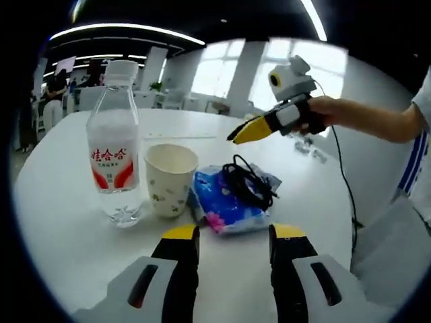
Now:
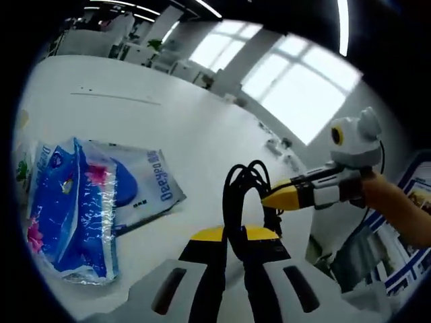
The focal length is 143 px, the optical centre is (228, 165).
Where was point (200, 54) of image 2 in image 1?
[200, 84]
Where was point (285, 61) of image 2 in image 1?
hidden
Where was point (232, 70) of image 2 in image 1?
[237, 91]
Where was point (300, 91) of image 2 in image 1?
hidden
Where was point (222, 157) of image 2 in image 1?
[277, 162]
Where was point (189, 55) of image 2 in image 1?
[190, 88]
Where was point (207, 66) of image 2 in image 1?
[212, 94]
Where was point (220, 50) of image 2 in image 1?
[217, 74]
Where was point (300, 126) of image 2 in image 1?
hidden
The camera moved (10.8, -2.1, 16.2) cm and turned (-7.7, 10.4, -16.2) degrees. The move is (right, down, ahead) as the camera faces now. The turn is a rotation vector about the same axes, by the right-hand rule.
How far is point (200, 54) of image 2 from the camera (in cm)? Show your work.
Same point in image 1: (200, 84)
Lens distortion: too large to triangulate
Depth ≈ 292.1 cm
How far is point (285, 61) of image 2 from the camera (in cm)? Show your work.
Same point in image 1: hidden, so can't triangulate
Depth ≈ 193.8 cm
